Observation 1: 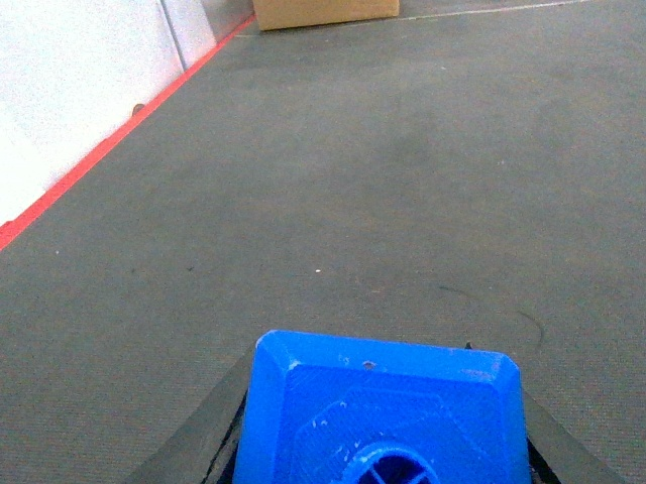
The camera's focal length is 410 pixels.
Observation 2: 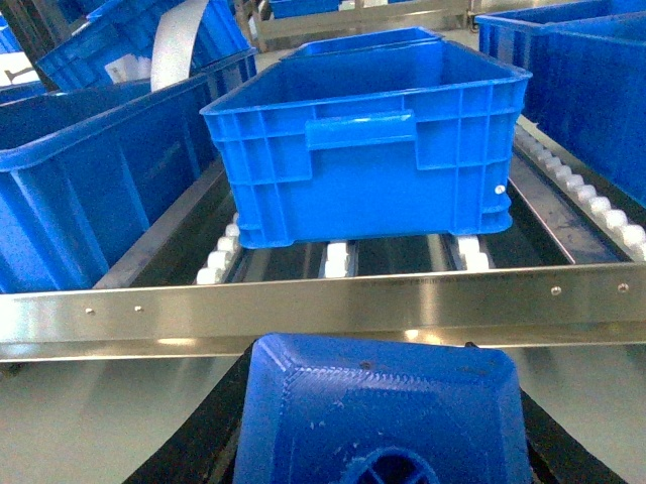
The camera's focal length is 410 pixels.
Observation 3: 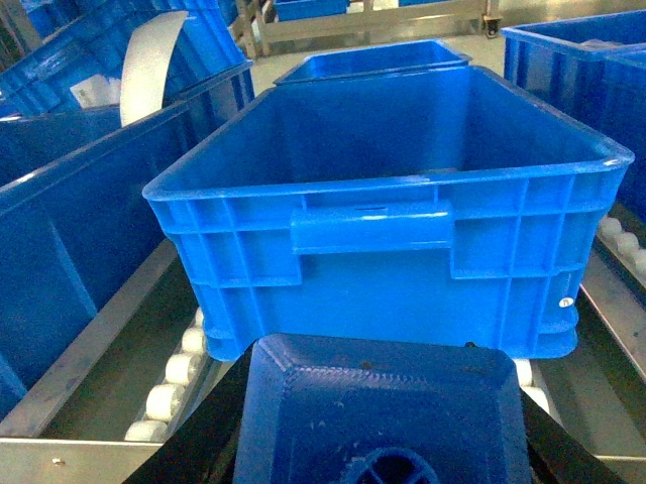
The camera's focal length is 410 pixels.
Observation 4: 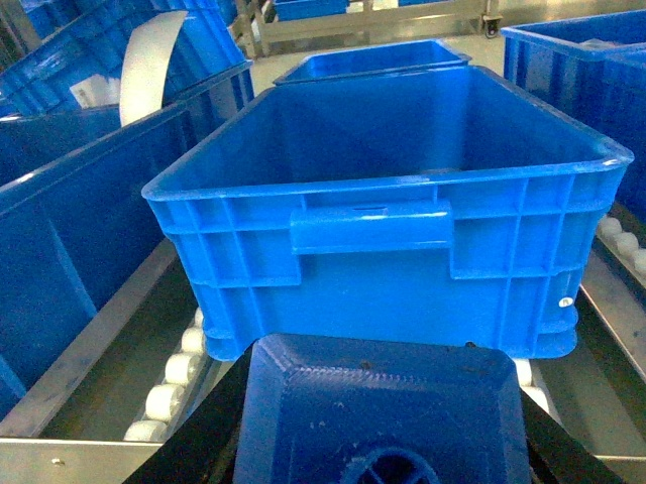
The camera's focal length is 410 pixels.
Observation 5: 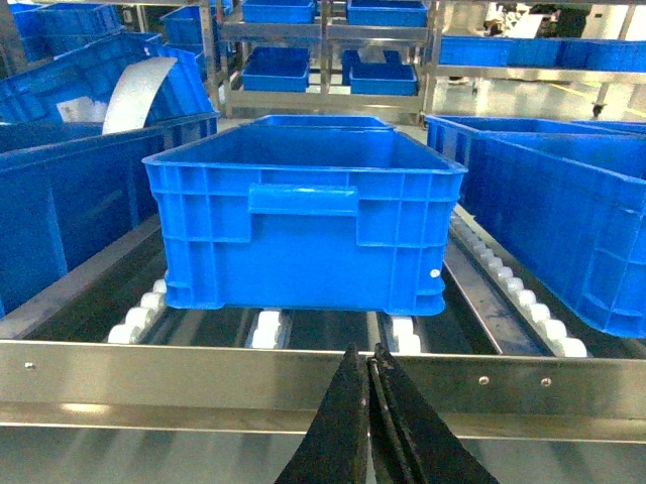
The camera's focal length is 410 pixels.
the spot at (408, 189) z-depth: 38.8cm.
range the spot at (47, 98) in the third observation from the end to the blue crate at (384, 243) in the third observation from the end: 74.3cm.
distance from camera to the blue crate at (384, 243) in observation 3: 25.6cm.
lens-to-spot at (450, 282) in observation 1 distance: 38.2cm.
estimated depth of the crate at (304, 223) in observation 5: 40.6cm.
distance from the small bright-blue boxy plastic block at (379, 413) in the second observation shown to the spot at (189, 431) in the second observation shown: 3.1cm.
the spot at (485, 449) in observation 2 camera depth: 6.0cm.
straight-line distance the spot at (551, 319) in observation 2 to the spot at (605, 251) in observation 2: 7.7cm.
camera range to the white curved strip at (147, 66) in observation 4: 58.6cm.
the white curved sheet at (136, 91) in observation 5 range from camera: 71.1cm.
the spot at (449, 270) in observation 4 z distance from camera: 28.0cm.
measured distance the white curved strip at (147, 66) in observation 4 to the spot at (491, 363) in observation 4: 66.1cm.
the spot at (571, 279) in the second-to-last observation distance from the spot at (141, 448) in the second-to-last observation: 32.3cm.
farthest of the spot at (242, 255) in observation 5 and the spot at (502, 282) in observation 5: The spot at (502, 282) in observation 5.
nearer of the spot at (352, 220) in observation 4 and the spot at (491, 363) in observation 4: The spot at (491, 363) in observation 4.
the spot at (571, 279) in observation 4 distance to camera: 28.6cm.
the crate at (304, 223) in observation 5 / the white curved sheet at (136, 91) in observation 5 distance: 50.6cm.
